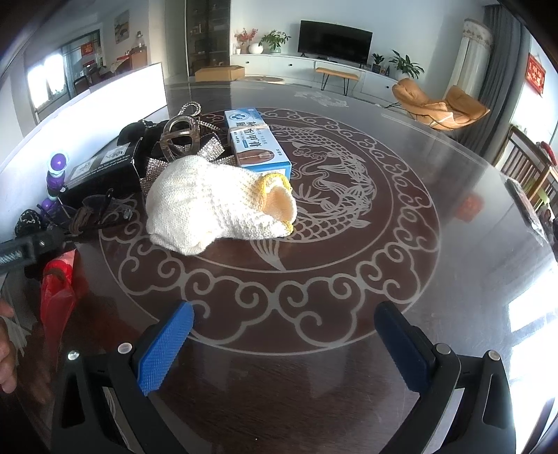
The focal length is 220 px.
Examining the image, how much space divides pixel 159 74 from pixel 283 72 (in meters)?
2.789

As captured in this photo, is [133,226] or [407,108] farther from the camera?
[407,108]

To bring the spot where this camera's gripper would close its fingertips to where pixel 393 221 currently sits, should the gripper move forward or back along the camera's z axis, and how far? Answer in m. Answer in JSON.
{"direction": "forward", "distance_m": 0.043}

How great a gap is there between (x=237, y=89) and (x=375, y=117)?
30.6 cm

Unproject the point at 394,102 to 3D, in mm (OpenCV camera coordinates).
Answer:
(1462, -1784, 2088)

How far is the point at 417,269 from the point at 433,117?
6.245ft

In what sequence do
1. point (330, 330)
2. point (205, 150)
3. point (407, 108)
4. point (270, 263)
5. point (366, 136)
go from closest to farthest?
1. point (330, 330)
2. point (270, 263)
3. point (205, 150)
4. point (366, 136)
5. point (407, 108)

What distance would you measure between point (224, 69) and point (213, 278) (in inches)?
122.32

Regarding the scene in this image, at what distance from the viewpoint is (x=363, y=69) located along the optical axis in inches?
77.11

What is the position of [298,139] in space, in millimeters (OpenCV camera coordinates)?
(20, -123, 244)

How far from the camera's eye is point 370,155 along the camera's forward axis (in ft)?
0.778

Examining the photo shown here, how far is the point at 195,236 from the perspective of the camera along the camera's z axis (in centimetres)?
12.1

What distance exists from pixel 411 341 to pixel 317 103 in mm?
412

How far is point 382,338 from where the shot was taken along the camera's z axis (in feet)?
0.312

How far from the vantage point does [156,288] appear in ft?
0.399

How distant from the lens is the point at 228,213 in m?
0.124

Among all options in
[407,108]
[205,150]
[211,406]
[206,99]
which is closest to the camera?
[211,406]

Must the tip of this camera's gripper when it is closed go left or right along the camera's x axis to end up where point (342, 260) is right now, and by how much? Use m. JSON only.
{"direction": "right", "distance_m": 0.041}

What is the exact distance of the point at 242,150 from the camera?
176 mm

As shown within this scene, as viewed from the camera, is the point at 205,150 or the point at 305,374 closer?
the point at 305,374

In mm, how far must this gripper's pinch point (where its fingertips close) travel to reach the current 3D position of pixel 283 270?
19

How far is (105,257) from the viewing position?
0.425ft

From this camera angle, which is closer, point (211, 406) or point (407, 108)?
point (211, 406)

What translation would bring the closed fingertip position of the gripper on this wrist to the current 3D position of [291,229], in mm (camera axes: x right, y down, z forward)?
(5, -43, 13)

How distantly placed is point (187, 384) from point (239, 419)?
1.35 inches

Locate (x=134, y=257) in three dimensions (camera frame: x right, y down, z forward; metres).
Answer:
(-0.111, 0.014, 0.133)

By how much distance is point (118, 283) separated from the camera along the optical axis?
11.9 centimetres
